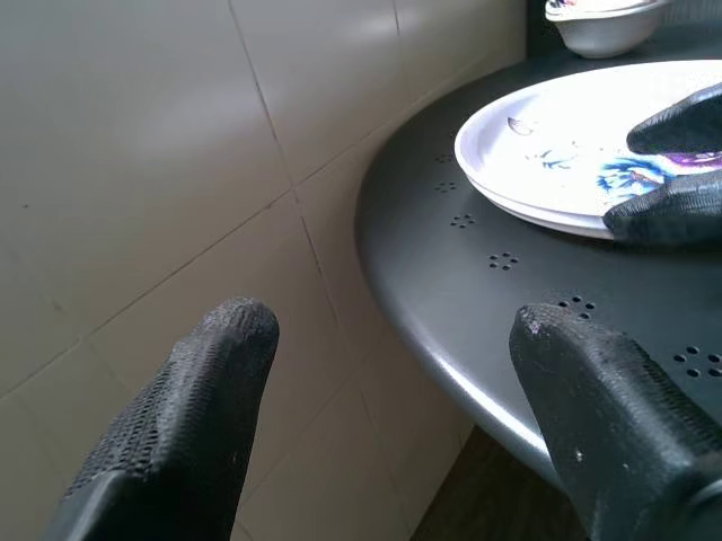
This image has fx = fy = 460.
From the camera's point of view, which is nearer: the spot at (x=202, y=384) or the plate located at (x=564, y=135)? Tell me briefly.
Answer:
That would be the spot at (x=202, y=384).
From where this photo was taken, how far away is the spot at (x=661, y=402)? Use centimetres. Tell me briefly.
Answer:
Its depth is about 6.3 cm.
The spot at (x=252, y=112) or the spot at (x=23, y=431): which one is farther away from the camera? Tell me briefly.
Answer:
The spot at (x=252, y=112) sits farther back.
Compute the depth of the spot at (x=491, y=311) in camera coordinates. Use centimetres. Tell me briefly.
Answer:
It's 24.7 cm away.
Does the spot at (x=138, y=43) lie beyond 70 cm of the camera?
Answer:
No
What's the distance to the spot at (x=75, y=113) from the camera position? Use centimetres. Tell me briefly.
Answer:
That's 25.7 cm.
